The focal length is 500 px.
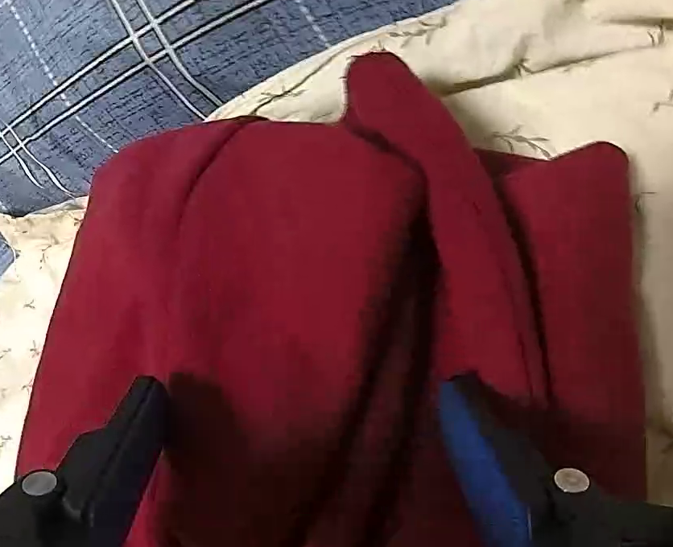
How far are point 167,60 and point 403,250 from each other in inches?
7.00

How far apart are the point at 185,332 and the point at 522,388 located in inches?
3.23

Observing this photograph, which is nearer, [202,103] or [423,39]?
[423,39]

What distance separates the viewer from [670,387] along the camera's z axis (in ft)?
0.351

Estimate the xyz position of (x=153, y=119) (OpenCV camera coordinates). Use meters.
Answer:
(-0.103, -0.088, 0.258)

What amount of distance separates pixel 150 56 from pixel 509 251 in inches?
8.02

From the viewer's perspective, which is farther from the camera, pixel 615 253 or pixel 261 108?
pixel 261 108

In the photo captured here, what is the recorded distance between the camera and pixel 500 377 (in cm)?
10.8

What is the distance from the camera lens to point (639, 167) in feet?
0.472

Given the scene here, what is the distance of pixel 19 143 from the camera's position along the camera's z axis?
0.282m

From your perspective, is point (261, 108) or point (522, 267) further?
point (261, 108)

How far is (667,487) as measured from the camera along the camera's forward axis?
0.096m

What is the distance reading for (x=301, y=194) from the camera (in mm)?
126

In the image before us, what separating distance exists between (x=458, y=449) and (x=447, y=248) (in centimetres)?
5.0

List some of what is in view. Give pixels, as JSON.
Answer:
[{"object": "red garment", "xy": [311, 315]}]

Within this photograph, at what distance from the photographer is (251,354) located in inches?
4.47

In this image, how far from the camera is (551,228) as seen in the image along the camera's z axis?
0.125 meters

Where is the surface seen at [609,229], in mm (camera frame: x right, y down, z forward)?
(76, -11, 122)
